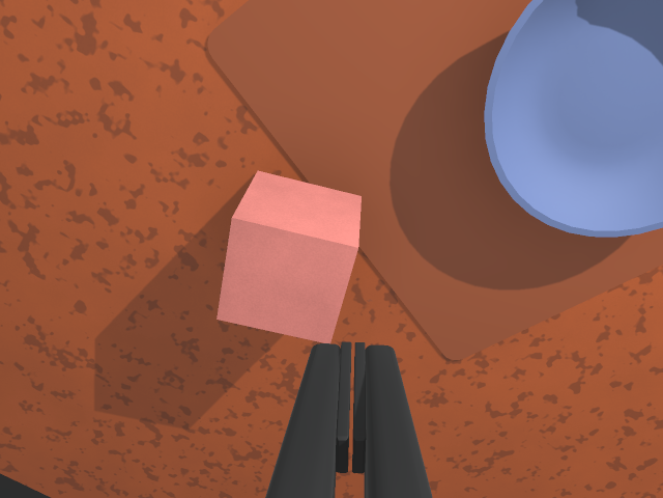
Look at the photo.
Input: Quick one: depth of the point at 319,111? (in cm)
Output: 23.0 cm.
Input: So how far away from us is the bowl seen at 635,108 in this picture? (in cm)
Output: The depth is 21.4 cm.
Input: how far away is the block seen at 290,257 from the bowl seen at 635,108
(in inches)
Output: 6.2 in or so.
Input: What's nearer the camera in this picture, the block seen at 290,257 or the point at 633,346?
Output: The block seen at 290,257 sits closer.
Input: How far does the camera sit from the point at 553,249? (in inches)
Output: The point at 553,249 sits about 10.0 in away.
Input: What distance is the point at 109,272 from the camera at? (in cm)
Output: It's 28.2 cm away.
